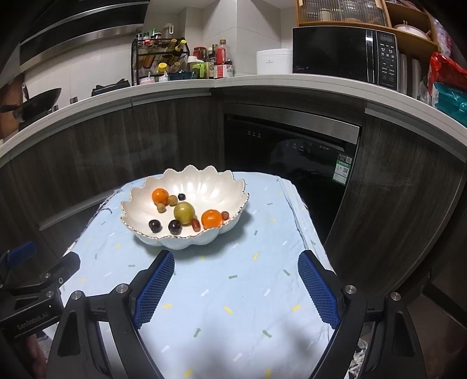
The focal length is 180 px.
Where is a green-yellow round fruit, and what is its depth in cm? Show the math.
Pixel: (184, 211)
Endpoints: (178, 220), (190, 204)
Size in the image = √((190 - 178)² + (220 - 204)²) = 20 px
Actual size ≈ 4.3 cm
Distance from the camera = focal length × actual size / size in the image = 180 × 4.3 / 20 = 38.7 cm
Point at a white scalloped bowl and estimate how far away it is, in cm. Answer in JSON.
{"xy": [208, 188], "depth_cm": 47.5}
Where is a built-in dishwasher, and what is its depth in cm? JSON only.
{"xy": [310, 150], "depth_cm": 49.7}
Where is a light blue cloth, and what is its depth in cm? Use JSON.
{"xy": [255, 324], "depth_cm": 21.0}
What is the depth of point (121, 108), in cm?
50.1
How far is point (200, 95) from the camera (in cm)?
67.6
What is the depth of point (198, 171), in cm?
49.1
